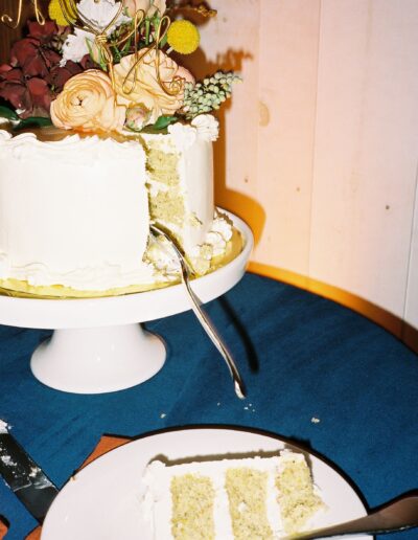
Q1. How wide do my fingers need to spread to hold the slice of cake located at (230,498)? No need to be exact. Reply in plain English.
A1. The width of the slice of cake located at (230,498) is 6 centimetres.

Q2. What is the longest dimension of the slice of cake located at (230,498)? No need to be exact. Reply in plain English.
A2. The true length of the slice of cake located at (230,498), not its pixel size, is 13 centimetres.

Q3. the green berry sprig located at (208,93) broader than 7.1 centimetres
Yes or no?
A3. no

